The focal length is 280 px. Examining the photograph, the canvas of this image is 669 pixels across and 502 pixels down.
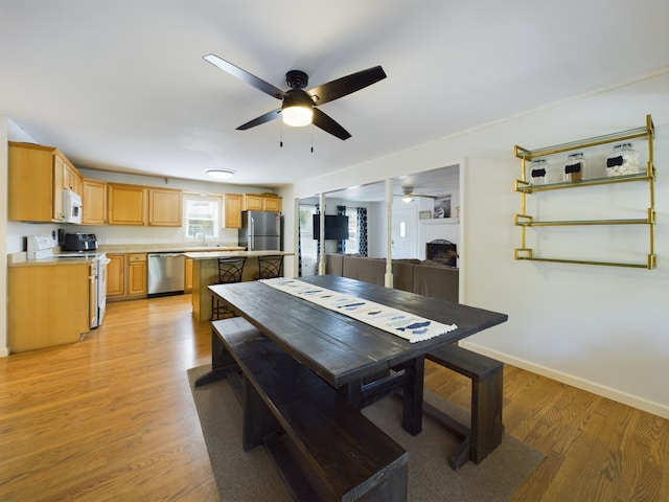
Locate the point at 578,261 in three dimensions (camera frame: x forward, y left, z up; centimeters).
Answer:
(221, -193, -9)

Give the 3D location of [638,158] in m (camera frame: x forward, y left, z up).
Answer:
(1.97, -2.14, 0.65)

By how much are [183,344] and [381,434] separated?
272 cm

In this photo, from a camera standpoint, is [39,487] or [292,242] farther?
[292,242]

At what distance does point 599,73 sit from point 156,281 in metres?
6.32

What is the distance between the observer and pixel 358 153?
387cm

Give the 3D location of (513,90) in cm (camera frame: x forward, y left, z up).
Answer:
(217, -139, 125)

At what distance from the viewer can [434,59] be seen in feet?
5.89

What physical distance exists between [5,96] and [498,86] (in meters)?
3.98

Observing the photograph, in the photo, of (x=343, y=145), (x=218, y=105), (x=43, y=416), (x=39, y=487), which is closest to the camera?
(x=39, y=487)

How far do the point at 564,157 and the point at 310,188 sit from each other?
4.17 meters

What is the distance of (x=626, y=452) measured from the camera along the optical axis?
1610 millimetres

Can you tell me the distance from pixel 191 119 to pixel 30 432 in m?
2.66

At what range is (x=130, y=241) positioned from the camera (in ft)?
17.9

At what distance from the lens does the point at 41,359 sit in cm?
268

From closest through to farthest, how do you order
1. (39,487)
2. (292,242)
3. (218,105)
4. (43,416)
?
(39,487) < (43,416) < (218,105) < (292,242)

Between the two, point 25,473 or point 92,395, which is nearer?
point 25,473

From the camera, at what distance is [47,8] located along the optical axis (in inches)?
56.2

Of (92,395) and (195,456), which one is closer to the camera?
(195,456)

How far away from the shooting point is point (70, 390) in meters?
2.18

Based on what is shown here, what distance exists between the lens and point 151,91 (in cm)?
222

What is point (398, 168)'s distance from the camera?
12.5ft

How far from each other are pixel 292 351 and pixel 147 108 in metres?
2.64
